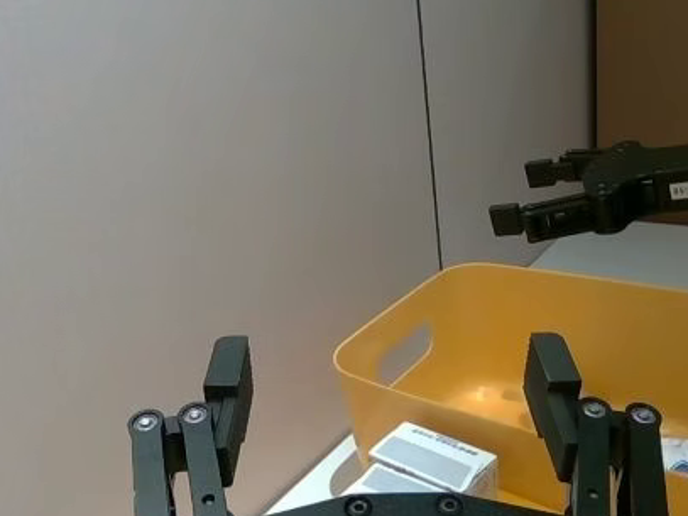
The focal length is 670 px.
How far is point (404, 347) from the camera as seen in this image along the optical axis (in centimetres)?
59.0

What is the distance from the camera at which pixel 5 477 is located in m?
0.340

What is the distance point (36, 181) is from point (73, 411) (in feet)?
0.410

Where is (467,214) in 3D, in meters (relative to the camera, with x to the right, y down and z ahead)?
(0.131, -0.047, 0.698)

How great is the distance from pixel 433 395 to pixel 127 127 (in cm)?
33.2

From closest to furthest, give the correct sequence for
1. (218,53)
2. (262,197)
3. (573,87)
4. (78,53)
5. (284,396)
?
(78,53) < (218,53) < (262,197) < (284,396) < (573,87)

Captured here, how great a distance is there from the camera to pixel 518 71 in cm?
74.9

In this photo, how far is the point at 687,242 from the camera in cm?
85.8

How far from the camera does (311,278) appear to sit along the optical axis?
1.664ft

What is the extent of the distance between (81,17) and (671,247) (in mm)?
766

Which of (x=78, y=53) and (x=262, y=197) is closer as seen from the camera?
(x=78, y=53)

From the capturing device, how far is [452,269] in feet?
1.866

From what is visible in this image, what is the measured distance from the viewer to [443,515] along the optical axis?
0.126 metres

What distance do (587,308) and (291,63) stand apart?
0.298 metres

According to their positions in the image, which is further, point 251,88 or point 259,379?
point 259,379

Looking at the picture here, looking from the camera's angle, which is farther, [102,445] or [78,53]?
[102,445]

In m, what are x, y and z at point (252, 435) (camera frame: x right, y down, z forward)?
(-0.064, 0.125, 0.478)

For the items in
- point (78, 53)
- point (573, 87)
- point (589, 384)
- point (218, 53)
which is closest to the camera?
point (78, 53)

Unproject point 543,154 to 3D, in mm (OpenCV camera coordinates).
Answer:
(256, -133, 841)

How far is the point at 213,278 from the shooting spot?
1.411 feet

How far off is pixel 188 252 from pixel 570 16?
0.668 meters

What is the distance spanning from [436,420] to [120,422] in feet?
0.598

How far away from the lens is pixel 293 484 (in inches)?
20.60
